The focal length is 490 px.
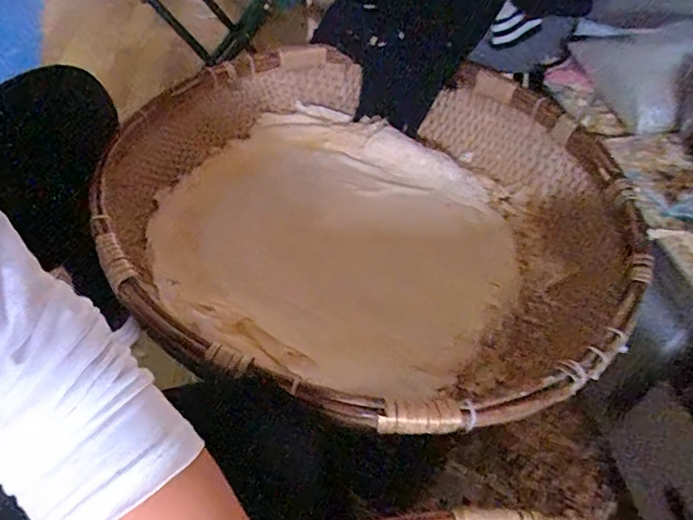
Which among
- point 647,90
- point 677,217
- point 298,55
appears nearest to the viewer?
point 677,217

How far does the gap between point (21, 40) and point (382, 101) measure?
1.942 m

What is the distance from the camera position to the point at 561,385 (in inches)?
17.76

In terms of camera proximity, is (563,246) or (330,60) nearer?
(563,246)

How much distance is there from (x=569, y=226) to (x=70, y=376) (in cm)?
74.4

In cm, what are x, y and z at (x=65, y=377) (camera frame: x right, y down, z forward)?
(-12.9, 5.4, 22.2)

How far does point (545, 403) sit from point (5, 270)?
0.428 metres

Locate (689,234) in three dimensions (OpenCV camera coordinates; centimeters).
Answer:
(43.7, -3.3, 62.5)

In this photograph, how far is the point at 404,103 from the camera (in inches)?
40.04

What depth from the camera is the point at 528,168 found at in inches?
34.85

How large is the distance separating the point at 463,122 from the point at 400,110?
0.139 metres

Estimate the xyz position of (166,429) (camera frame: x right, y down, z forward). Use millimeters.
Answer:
(-94, 88, 253)

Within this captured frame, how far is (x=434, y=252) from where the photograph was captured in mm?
816

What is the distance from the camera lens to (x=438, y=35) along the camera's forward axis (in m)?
0.866

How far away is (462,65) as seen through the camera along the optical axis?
85.9 centimetres

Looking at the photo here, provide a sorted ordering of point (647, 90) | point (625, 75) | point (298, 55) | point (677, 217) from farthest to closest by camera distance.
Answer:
point (298, 55) > point (625, 75) > point (647, 90) > point (677, 217)

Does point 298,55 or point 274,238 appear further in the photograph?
point 298,55

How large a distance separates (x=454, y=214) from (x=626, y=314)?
36.2 cm

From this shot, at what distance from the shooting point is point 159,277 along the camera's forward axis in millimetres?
642

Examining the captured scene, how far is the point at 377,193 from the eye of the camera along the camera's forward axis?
863 millimetres

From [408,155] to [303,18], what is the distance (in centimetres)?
175.2

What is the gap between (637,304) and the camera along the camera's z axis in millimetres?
538

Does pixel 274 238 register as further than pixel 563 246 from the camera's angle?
Yes
